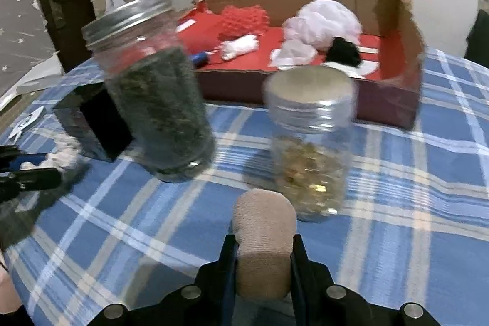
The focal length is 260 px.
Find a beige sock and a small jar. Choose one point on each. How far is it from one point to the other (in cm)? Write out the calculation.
Beige sock: at (264, 217), depth ≈ 10.9 cm
Small jar: at (310, 102), depth ≈ 9.5 cm
Difference in the image plane ≈ 4.9 cm
Depth difference = 10.9 − 9.5 = 1.4 cm
Straight-line distance = √(difference in the image plane² + depth difference²) = √(4.9² + 1.4²) = 5.1 cm
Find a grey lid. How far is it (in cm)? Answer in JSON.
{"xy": [139, 10], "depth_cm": 9.9}
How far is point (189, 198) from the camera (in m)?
0.172
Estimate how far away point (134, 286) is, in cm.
13.1
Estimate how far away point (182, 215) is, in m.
0.163
